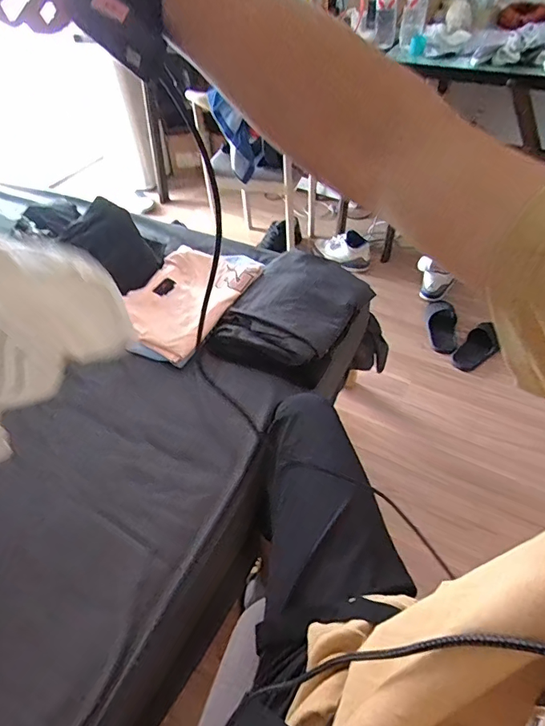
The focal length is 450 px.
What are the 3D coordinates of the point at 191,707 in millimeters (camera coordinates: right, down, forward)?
(-166, 709, 933)

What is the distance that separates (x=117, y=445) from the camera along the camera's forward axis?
883 mm

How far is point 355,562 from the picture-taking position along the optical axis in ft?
1.863

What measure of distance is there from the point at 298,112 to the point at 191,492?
0.654 m

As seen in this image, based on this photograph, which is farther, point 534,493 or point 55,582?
point 534,493

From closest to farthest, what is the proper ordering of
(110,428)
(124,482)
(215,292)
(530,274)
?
(530,274) < (124,482) < (110,428) < (215,292)

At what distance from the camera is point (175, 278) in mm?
1161

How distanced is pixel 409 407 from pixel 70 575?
3.405 ft

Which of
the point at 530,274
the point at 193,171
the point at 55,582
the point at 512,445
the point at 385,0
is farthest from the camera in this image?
the point at 193,171

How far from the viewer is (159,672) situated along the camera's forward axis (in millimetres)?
719

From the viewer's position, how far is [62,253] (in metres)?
0.564

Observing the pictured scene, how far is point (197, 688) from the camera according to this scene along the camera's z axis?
37.36 inches

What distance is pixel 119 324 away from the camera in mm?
625

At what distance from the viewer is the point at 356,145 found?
0.968 ft

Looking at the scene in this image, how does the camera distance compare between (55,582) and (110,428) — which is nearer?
(55,582)

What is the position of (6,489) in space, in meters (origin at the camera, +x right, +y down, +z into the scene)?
(-0.471, 0.224, 0.805)

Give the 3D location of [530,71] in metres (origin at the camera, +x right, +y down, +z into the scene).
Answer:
(0.715, -0.805, 1.254)

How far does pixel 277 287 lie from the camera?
3.428 feet

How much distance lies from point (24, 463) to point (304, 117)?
806 millimetres

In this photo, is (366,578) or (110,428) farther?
(110,428)

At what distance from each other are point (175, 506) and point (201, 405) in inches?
8.01

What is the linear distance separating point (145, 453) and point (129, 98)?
1910 millimetres

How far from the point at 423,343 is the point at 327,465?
969 mm
